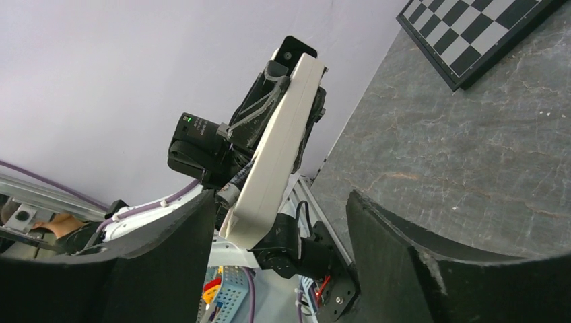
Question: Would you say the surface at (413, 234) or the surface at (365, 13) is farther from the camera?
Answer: That's the surface at (365, 13).

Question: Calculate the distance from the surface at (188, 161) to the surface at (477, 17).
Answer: ~43.6 centimetres

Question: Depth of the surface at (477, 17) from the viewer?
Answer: 40.4 centimetres from the camera.

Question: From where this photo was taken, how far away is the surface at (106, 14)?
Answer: That's 59.2 centimetres.

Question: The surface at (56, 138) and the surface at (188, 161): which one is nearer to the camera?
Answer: The surface at (188, 161).

